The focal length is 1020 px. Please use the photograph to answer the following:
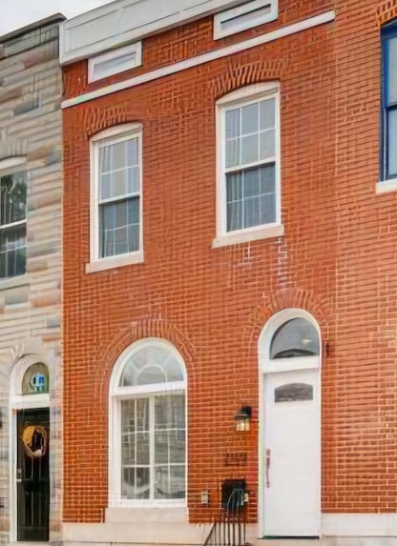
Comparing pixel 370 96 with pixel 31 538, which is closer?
pixel 370 96

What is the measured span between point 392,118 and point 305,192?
1352mm

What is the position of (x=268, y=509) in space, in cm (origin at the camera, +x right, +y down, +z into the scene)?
(85, 285, 1228)

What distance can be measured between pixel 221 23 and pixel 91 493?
21.4 feet

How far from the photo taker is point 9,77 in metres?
15.7

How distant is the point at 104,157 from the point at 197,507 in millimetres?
5109

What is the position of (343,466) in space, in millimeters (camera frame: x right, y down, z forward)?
(1636, 2193, 11528)

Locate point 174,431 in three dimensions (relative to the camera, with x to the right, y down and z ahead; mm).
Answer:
(-318, 2072, 13365)

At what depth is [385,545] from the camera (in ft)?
36.4

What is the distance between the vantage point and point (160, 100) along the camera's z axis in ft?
45.8

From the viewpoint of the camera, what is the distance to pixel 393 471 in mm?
11169

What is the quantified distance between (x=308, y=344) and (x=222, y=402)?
136 centimetres

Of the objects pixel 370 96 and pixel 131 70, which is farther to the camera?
pixel 131 70

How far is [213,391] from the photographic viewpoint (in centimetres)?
1286

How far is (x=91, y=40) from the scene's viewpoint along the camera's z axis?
14.7m

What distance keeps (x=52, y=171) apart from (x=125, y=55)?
1996mm

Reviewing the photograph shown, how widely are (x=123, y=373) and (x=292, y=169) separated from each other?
3709mm

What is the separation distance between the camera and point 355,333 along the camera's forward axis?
11.7 m

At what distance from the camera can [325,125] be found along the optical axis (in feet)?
40.3

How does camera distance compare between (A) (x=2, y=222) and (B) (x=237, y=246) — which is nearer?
(B) (x=237, y=246)

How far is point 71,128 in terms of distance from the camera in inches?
586
